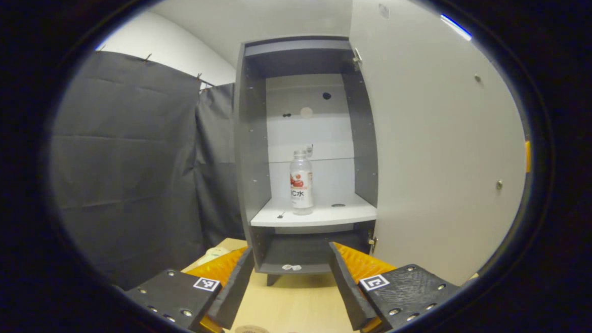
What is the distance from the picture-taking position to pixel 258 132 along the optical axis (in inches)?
20.75

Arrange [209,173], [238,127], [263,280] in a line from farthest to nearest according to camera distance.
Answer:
[209,173] → [263,280] → [238,127]

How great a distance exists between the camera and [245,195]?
15.93 inches

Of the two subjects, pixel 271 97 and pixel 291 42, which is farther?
pixel 271 97

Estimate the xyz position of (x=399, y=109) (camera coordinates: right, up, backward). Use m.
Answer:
(0.231, 0.139, -0.281)

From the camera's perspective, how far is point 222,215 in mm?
1025

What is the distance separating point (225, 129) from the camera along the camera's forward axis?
108.3 cm

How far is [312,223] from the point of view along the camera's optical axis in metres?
0.402

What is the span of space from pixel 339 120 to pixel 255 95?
351mm

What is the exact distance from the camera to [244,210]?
397 millimetres

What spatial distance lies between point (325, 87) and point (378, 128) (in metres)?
0.370

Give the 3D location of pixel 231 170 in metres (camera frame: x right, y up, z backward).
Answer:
(-0.433, -0.035, -1.037)

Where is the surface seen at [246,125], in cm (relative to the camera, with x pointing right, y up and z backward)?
(-14.0, 13.1, -42.8)

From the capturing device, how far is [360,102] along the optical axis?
479mm

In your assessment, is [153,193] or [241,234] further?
[241,234]

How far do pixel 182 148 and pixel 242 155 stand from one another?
87.4 centimetres

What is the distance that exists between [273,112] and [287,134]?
0.122 metres

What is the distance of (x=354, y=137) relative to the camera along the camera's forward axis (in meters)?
0.597

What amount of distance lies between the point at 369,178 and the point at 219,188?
946mm

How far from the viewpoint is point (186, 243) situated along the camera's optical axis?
0.813 meters

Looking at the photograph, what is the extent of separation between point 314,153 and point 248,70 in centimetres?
43.3

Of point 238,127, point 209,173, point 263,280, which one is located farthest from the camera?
point 209,173

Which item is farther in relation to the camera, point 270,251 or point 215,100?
point 215,100
